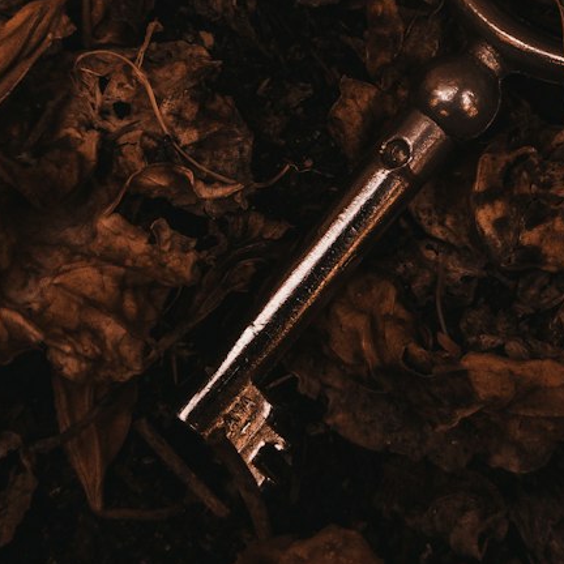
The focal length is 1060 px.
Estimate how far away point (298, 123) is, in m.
0.124
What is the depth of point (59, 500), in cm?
12.4
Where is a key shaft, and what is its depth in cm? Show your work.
Pixel: (342, 246)
Edges: (206, 438), (486, 51)
Apparent size = √((486 - 206)² + (438 - 51)²) = 478 px
Actual size ≈ 5.0 cm
Depth = focal length · actual size / apparent size = 1060 · 5.0 / 478 = 11.1 cm
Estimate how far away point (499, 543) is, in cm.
12.2
